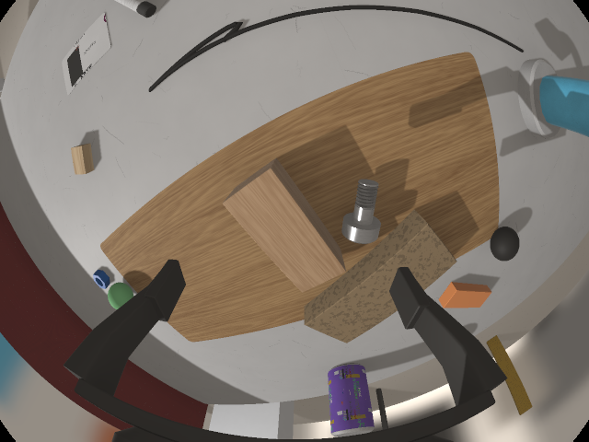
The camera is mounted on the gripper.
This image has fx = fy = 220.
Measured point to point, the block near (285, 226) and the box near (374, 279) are 9.3 cm apart.
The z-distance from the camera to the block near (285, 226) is 15.2 cm.
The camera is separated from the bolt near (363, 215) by 15.8 cm.
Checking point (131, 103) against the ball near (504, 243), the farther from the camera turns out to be the ball near (504, 243).
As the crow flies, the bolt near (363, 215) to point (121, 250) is 27.2 cm.
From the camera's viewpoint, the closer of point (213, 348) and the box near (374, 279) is the box near (374, 279).
